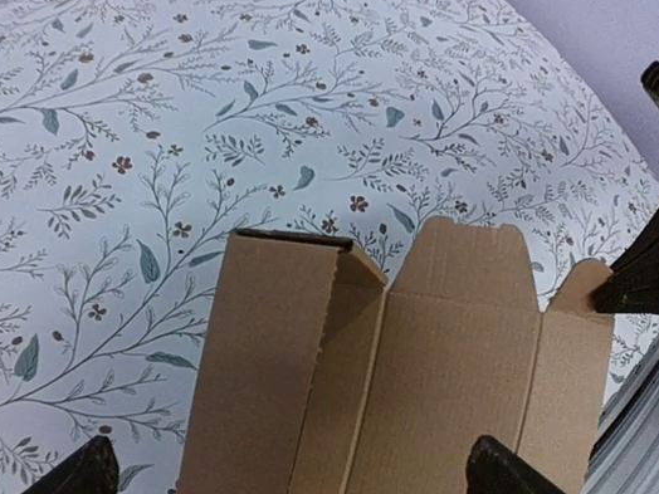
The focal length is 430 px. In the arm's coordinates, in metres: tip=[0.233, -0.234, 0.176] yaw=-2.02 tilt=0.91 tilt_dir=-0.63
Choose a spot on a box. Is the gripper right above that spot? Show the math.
Box: at (347, 391)
Spot straight below the gripper: (260, 458)
Error right in the image ≈ 0.055 m
Error up in the image ≈ 0.033 m
Image right, in the arm's axes = (cos(yaw), sin(yaw)) = (cos(-2.02), sin(-2.02)) = (-0.434, -0.901)
Image up, in the arm's axes = (-sin(yaw), cos(yaw)) = (0.901, -0.434)
Move = error right × image right + error up × image up = 0.055 × (-0.434, -0.901) + 0.033 × (0.901, -0.434) = (0.006, -0.064) m
New position = tip + move = (0.233, -0.234) + (0.006, -0.064) = (0.239, -0.298) m
Distance to move = √(0.006² + (-0.064)²) = 0.064 m
Lined up (within 0.02 m)? 0.064 ≥ 0.02, so no
